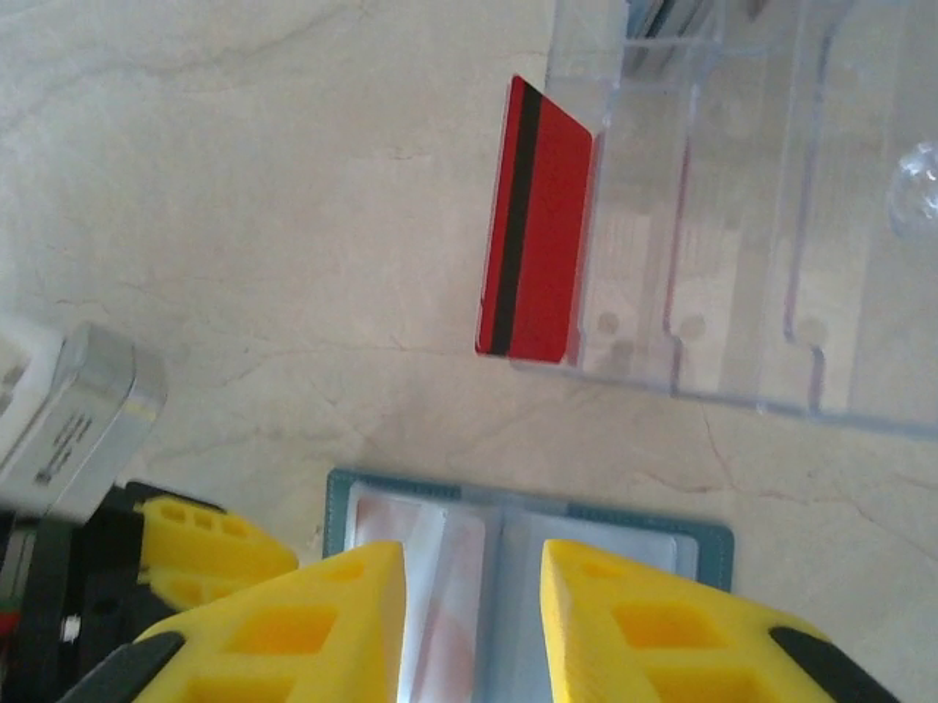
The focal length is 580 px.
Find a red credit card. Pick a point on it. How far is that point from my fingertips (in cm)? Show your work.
Where the fingertips would meet: at (471, 570), depth ~ 9.3 cm
Red credit card: at (545, 172), depth ~ 19.3 cm
Ahead = object depth - fingertip depth = 19.3 - 9.3 = 10.0 cm
Right of the fingertips ~ 2.7 cm
Down from the fingertips ~ -9.6 cm
Total distance = sqrt(ahead**2 + right**2 + down**2) = sqrt(10.0**2 + 2.7**2 + (-9.6)**2) = 14.1 cm
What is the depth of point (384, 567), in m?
0.080
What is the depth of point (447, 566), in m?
0.218
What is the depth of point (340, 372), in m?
0.247
